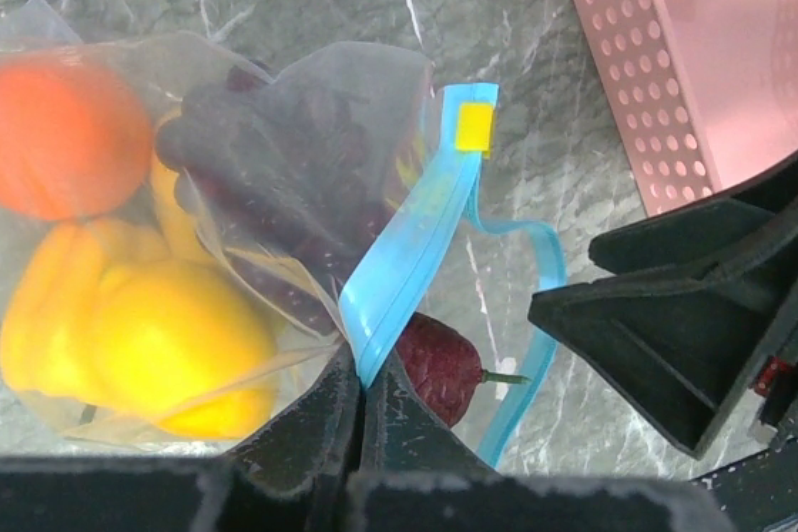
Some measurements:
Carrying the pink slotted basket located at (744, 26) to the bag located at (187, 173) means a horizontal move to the left in the frame.
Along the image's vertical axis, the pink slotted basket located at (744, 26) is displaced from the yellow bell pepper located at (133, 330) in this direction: up.
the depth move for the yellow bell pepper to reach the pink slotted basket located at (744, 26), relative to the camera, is farther
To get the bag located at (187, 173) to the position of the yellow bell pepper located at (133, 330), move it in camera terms 0.00 meters to the left, 0.07 meters down and 0.06 meters back.
